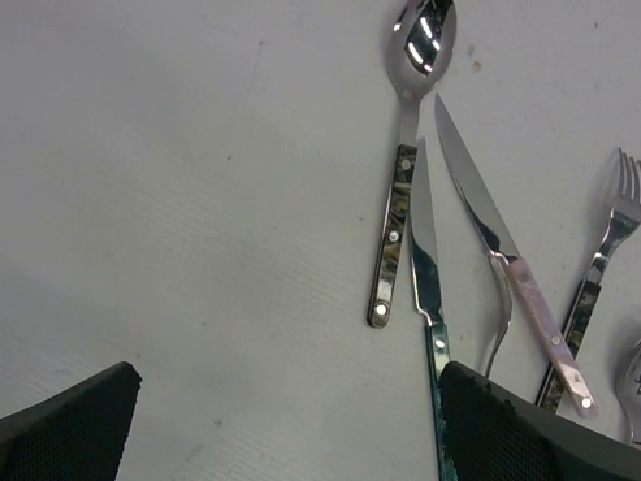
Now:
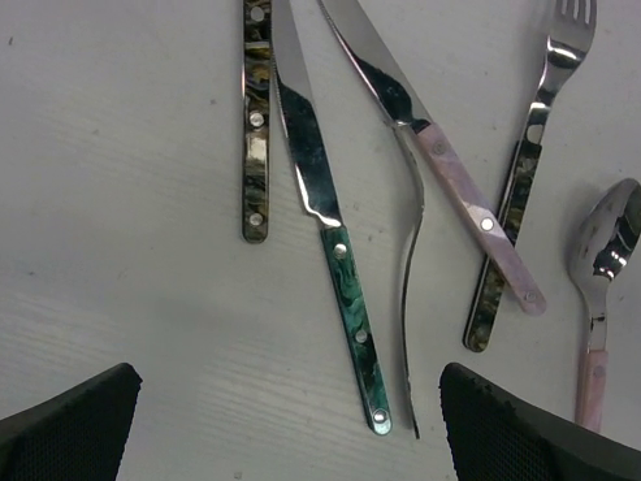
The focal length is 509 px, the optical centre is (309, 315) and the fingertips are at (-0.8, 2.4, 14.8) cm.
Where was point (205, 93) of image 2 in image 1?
[356, 212]
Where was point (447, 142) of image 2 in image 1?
[531, 273]
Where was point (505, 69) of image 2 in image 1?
[575, 226]
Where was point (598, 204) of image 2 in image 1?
out of view
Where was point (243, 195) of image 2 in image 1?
[373, 290]
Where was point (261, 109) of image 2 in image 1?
[398, 230]
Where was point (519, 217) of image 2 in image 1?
[579, 339]
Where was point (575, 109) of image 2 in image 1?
[627, 263]
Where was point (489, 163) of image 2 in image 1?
[558, 293]
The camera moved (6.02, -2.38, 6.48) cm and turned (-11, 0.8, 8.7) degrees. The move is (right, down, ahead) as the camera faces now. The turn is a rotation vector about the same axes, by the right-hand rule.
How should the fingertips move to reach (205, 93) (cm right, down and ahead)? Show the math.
Same point in image 1: (356, 212)
Lens distortion: small
With the camera's turn undone = (356, 212) rotated by (11, -0.8, -8.7) degrees = (327, 99)
Parallax in x = 327 - 205 = 122 px
Pixels from centre = 327 - 309 = 18 px
Depth = (focal length × move right - pixels from centre × move ahead) / parallax = (509 × 6.02 - 18 × 6.48) / 122 = (3064.18 - 116.64) / 122 = 2947.54 / 122 = 24.2 cm
Right of the camera = (x - centre x) × depth / focal length = (205 - 309) × 24.2 / 509 = -4.9 cm
Down from the camera = (y - centre y) × depth / focal length = (93 - 315) × 24.2 / 509 = -10.6 cm
Offset = (right, down, depth) - fingertips = (-4.9, -10.6, 24.2) - (-0.8, 2.4, 14.8) = (-4.1, -13.0, 9.4) cm
Between the fingers? no
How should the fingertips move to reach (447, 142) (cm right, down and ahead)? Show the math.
Same point in image 1: (531, 273)
Lens distortion: small
With the camera's turn undone = (531, 273) rotated by (11, -0.8, -8.7) degrees = (515, 138)
Parallax in x = 515 - 447 = 68 px
Pixels from centre = 515 - 309 = 206 px
Depth = (focal length × move right - pixels from centre × move ahead) / parallax = (509 × 6.02 - 206 × 6.48) / 68 = (3064.18 - 1334.88) / 68 = 1729.3 / 68 = 25.4 cm
Right of the camera = (x - centre x) × depth / focal length = (447 - 309) × 25.4 / 509 = 6.9 cm
Down from the camera = (y - centre y) × depth / focal length = (142 - 315) × 25.4 / 509 = -8.6 cm
Offset = (right, down, depth) - fingertips = (6.9, -8.6, 25.4) - (-0.8, 2.4, 14.8) = (7.7, -11.0, 10.6) cm
Between the fingers? no
